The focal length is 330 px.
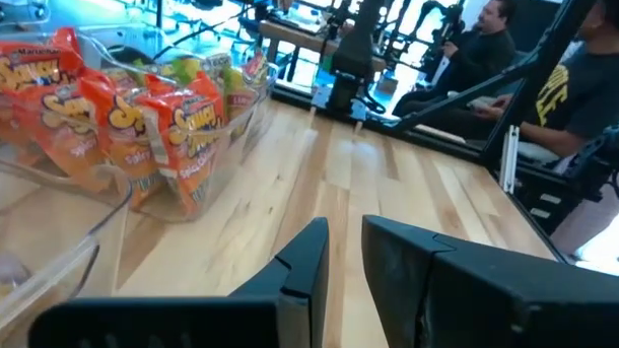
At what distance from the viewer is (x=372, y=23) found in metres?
0.669

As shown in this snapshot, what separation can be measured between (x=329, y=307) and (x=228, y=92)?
0.988 ft

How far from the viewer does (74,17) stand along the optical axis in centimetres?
302.5

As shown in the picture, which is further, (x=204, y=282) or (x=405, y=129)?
(x=405, y=129)

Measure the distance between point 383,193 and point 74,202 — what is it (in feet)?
1.273

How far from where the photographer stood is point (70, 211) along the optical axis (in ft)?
0.992

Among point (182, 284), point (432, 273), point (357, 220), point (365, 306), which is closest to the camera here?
point (432, 273)

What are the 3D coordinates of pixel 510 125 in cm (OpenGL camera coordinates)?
(44.5, 10.8, -71.5)

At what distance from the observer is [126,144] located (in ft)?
1.026

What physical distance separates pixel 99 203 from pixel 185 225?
8.5cm

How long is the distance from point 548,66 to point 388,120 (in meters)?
0.337

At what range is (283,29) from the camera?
82.19 inches

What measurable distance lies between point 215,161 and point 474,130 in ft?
2.322

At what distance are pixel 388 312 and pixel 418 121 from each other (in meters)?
0.721

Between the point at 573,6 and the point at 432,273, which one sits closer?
the point at 432,273

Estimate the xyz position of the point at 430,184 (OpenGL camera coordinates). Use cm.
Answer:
(21.9, -1.8, -58.8)

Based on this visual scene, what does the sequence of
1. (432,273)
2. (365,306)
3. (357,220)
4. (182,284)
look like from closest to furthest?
(432,273) < (182,284) < (365,306) < (357,220)

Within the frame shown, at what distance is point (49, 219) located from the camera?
288 millimetres

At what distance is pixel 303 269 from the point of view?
68 mm

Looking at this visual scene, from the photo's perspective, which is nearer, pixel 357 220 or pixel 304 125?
pixel 357 220

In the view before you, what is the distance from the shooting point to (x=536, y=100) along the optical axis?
68.9 cm

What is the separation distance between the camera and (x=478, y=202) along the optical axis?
1.884 ft

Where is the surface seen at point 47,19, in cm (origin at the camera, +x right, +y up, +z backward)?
(-227.9, 134.1, -285.8)
